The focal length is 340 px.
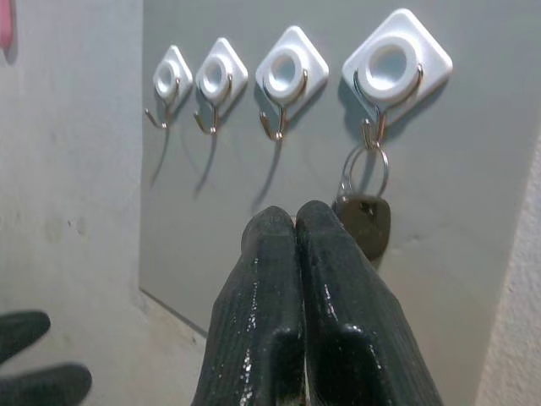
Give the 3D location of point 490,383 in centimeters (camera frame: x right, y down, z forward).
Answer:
(8.9, 7.5, 13.7)

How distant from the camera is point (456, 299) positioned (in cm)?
14.2

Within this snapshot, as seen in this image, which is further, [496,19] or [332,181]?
[332,181]

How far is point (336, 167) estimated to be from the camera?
0.580ft

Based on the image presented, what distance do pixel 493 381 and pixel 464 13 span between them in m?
0.148

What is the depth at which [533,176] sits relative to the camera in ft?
0.406

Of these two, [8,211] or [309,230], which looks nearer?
[309,230]

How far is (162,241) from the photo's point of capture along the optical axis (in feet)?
0.971

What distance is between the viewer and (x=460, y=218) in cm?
13.9

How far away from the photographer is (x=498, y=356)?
13.5 centimetres

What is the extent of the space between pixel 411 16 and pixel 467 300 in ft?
0.408

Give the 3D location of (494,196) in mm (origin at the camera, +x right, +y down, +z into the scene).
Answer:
(87, 0, 132)

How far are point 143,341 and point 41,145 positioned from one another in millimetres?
342

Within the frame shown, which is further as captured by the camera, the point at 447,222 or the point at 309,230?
the point at 447,222

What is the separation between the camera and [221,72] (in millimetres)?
234

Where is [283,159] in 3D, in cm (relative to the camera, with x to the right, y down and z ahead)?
(0.7, -2.3, 20.0)

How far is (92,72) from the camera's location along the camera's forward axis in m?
0.369

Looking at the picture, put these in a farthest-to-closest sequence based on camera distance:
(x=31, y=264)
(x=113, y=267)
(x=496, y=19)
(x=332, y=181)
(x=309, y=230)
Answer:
(x=31, y=264) → (x=113, y=267) → (x=332, y=181) → (x=496, y=19) → (x=309, y=230)

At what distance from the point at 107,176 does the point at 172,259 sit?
14.0 cm

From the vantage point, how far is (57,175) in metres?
0.461

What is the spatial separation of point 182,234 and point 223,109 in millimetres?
107

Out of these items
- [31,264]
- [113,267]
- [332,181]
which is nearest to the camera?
[332,181]

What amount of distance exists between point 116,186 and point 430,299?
31.0 cm
